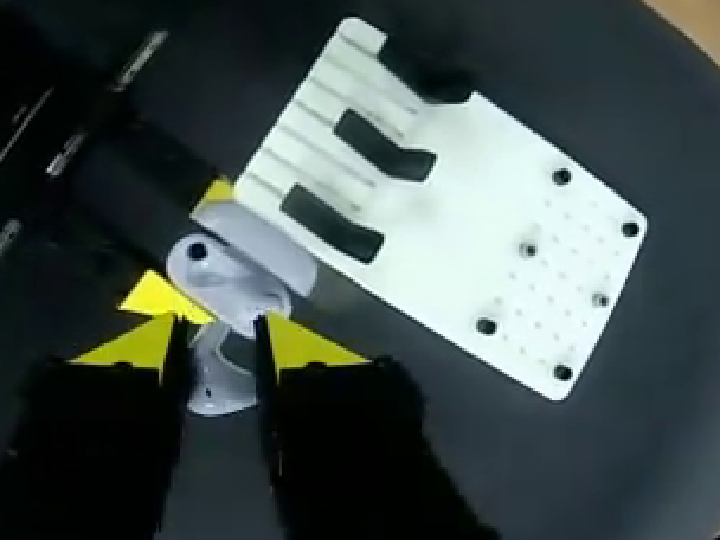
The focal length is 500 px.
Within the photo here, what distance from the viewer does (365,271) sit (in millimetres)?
336

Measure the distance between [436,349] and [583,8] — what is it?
30.5cm

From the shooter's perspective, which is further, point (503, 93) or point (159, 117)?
point (503, 93)

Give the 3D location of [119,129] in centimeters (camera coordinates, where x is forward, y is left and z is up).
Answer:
(17.7, 9.5, 5.4)

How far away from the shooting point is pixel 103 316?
0.316 meters

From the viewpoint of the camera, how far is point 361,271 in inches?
13.21

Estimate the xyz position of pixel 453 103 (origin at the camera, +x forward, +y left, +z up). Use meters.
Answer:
(0.312, -0.064, 0.105)

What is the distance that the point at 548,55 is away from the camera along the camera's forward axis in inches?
14.11

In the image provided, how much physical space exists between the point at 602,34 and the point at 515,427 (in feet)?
1.064

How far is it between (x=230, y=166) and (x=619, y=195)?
306 mm

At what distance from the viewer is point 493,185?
1.137 feet

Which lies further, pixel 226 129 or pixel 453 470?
pixel 453 470

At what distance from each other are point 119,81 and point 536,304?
0.308 metres

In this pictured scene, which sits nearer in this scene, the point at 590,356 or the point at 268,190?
the point at 268,190

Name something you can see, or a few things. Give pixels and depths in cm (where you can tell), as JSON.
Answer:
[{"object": "earbud", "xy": [219, 380]}, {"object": "case", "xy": [247, 266], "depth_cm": 17.9}]

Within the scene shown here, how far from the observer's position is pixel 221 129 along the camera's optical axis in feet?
1.058

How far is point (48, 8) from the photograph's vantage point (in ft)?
0.971

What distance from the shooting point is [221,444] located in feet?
1.093
